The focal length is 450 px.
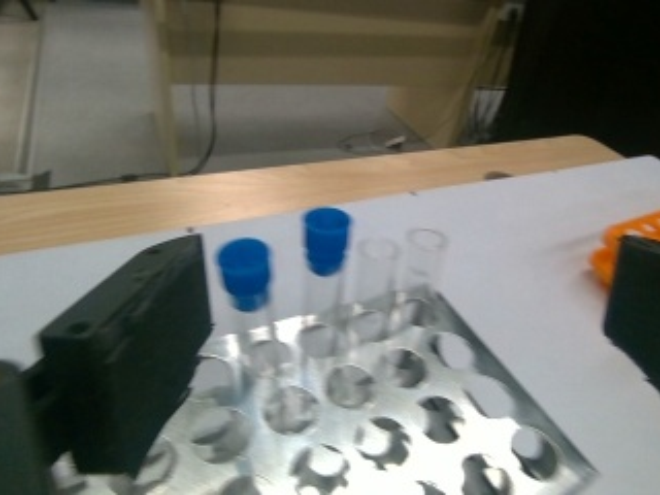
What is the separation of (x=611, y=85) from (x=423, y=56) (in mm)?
700

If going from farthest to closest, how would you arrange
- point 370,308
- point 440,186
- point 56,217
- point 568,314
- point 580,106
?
point 580,106
point 440,186
point 56,217
point 568,314
point 370,308

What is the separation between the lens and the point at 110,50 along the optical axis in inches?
99.23

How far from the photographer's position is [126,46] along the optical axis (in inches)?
102.81

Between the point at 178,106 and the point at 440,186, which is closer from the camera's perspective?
the point at 440,186

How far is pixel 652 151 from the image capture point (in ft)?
3.74

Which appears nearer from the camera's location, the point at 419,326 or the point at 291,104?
the point at 419,326

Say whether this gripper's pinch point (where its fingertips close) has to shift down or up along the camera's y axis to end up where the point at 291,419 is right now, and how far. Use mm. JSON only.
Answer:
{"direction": "down", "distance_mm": 50}

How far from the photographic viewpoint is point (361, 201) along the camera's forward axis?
39.3 centimetres

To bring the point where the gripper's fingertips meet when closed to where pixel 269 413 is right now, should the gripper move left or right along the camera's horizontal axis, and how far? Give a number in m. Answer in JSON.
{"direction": "left", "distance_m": 0.037}

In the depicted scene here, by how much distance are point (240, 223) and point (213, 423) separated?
0.22m

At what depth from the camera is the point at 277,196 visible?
41.8cm

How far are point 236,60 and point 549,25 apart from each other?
3.146 feet

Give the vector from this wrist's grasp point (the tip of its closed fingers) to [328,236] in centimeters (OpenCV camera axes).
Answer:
(-1.8, -1.1, 2.9)

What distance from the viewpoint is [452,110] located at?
1.89 m

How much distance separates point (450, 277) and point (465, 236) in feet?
0.19

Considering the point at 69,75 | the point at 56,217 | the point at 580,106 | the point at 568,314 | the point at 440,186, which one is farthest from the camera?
the point at 69,75

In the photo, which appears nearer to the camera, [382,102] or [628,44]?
[628,44]

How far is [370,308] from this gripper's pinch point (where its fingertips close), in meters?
0.07

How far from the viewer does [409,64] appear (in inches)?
66.89

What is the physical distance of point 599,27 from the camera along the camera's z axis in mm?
1226

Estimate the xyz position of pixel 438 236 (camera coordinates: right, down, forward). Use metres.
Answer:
(0.043, -0.004, 0.176)

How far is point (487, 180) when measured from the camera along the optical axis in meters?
0.45

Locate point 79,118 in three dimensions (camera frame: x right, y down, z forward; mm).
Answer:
(-1007, -520, 1870)

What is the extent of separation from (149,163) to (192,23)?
0.56 m

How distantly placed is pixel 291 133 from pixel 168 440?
194.0cm

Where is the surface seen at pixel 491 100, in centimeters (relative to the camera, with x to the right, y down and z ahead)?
(67.7, -61.5, 182.2)
